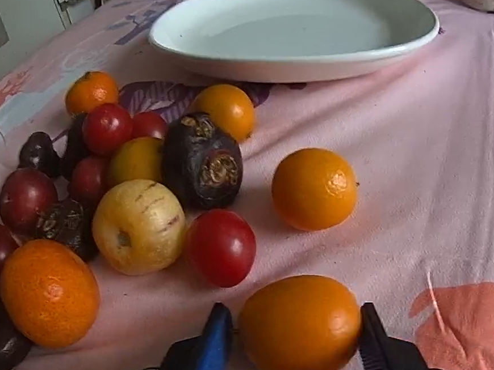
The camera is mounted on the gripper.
- Hey, in this wrist-cam shot, is the white oval plate at x=293, y=31 down or up from the red tomato at x=220, y=247?
- up
- Quick one: the red tomato at x=220, y=247 wider than 2cm? Answer yes or no.
- yes
- Compared with the white oval plate at x=293, y=31, which side is the pale yellow striped fruit at x=138, y=227 on in the image, left or right?
- left
